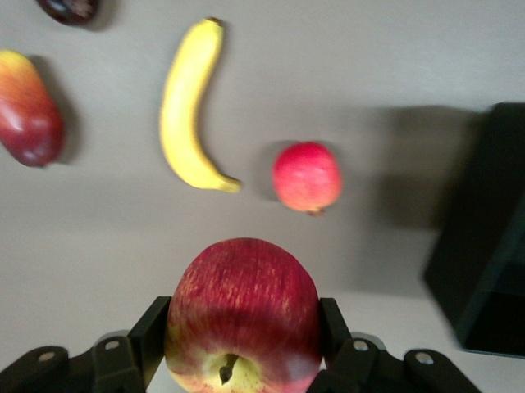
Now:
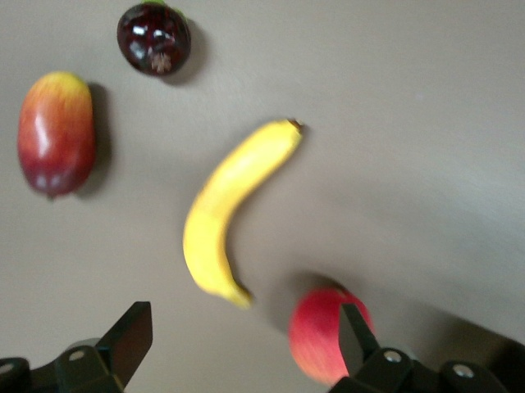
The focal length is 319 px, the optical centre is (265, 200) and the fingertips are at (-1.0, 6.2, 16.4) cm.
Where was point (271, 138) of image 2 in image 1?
[199, 38]
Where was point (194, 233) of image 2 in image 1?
[172, 146]
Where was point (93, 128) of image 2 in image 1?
[48, 94]
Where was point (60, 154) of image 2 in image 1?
[31, 124]
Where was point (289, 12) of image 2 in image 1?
out of view
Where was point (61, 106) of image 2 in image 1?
[13, 80]
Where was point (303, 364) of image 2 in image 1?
[292, 201]
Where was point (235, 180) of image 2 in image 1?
[185, 89]
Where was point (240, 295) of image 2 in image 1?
[229, 183]
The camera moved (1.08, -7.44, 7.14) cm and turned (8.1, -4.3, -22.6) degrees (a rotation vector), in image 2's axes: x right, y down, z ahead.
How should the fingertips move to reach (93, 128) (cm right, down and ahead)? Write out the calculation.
Same point in image 1: (48, 94)
Lens distortion: small
Without the rotation = (48, 94) rotated by (-8.1, 4.3, 22.6) degrees = (133, 81)
Parallax in y = 81 - 128 = -47 px
Pixels from centre = 81 - 200 = -119 px
Depth = (focal length * move down - pixels from centre * move ahead) / parallax = (319 * (-7.44) - (-119) * 7.14) / (-47) = (-2373.36 - (-849.66)) / (-47) = -1523.7 / (-47) = 32.4 cm
Right of the camera ≈ -17.7 cm
Down from the camera ≈ -7.3 cm
Offset = (right, down, depth) - fingertips = (-17.7, -7.3, 32.4) - (-1.0, 6.2, 16.4) = (-16.7, -13.5, 16.0) cm
Between the fingers? no
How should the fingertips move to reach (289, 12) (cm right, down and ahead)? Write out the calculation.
Same point in image 1: out of view, so can't triangulate
Estimated depth ≈ 28.2 cm
Right of the camera ≈ 2.1 cm
Down from the camera ≈ -16.8 cm
Offset = (right, down, depth) - fingertips = (2.1, -16.8, 28.2) - (-1.0, 6.2, 16.4) = (3.1, -23.0, 11.8) cm
Between the fingers? no
